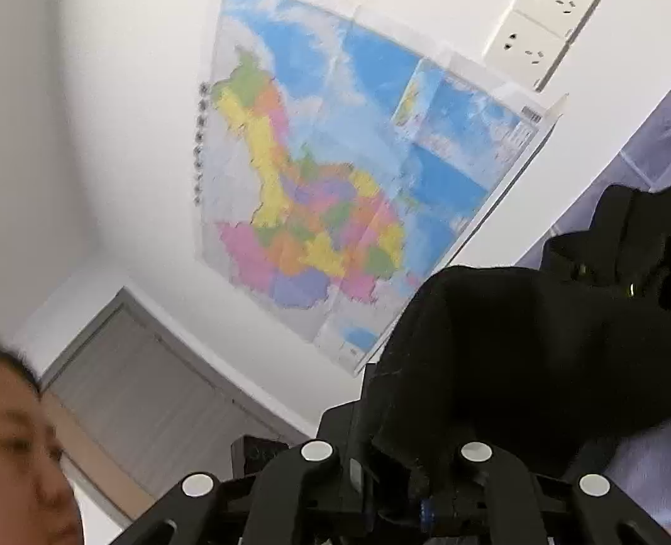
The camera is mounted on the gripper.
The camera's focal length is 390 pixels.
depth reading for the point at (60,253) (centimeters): 173.2
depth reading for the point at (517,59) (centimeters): 40.8
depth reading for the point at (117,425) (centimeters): 148.0
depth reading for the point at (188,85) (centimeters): 76.9
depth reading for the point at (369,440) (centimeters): 8.1
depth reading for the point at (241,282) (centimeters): 113.0
